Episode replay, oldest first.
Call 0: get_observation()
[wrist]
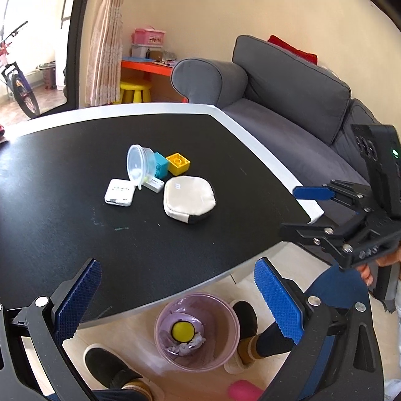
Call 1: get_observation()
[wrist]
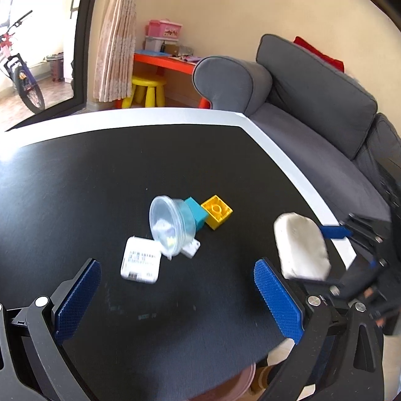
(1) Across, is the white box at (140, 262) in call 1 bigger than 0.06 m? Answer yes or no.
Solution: no
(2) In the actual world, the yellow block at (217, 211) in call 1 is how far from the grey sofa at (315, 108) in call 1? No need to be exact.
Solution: 1.00 m
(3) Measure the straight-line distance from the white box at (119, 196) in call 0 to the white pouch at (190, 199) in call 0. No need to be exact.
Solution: 0.10 m
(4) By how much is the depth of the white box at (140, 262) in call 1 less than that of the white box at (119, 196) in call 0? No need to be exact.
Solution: 0.07 m
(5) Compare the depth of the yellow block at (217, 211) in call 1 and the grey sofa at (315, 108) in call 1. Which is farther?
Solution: the grey sofa
